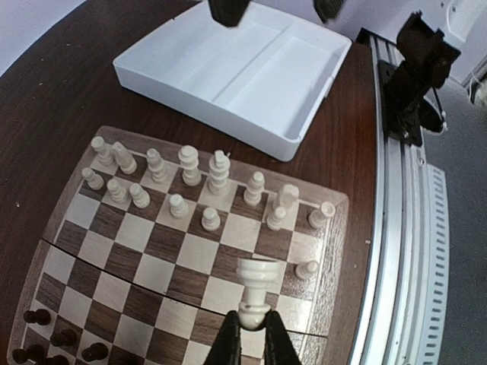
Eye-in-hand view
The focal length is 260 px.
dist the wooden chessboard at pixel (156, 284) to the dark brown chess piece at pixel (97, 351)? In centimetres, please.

8.0 cm or so.

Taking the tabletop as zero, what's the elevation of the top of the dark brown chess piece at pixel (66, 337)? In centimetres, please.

Its top is 5.2 cm up.

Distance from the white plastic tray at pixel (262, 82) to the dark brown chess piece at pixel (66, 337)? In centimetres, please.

I get 37.4 cm.

